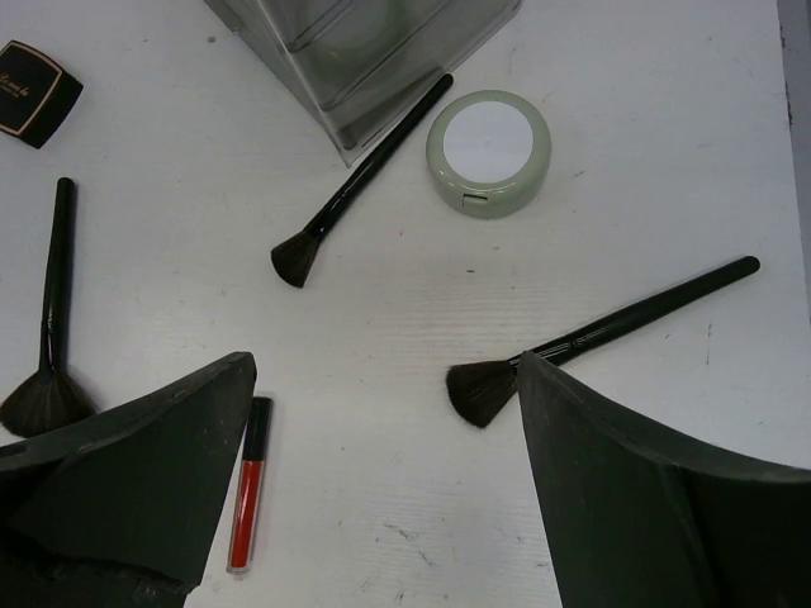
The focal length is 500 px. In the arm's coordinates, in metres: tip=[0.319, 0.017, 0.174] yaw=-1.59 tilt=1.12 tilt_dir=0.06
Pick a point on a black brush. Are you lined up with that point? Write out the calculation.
Black brush: pixel (479, 386)
Spot straight below the gripper: (438, 396)
Gap right in the image ≈ 0.025 m
Gap up in the image ≈ 0.005 m
Image right, in the arm's axes = (cos(yaw), sin(yaw)) = (cos(-1.59), sin(-1.59)) = (-0.019, -1.000)
Image up, in the arm's axes = (-sin(yaw), cos(yaw)) = (1.000, -0.019)
Move = gap right · image right + gap up · image up = 0.025 · (-0.019, -1.000) + 0.005 · (1.000, -0.019) = (0.005, -0.025) m
Target = tip + move = (0.319, 0.017) + (0.005, -0.025) = (0.324, -0.008) m
Distance to move = √(0.005² + (-0.025)²) = 0.025 m
Lined up (within 0.02 m)? 0.025 ≥ 0.02, so no
